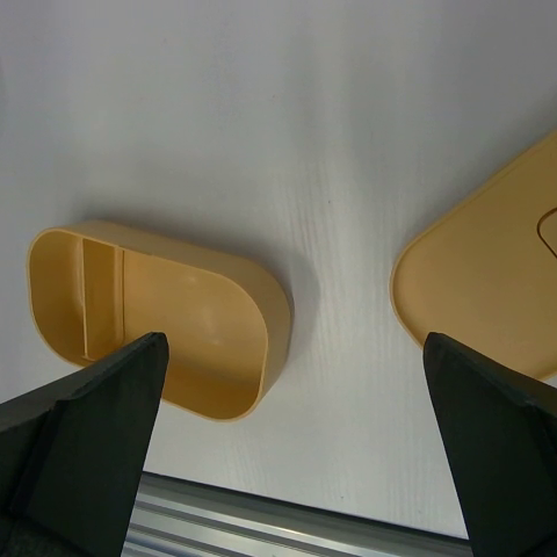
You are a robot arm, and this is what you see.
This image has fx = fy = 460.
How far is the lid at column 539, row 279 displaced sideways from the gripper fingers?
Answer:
right: 4.9 in
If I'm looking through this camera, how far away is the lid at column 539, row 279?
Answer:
9.0 in
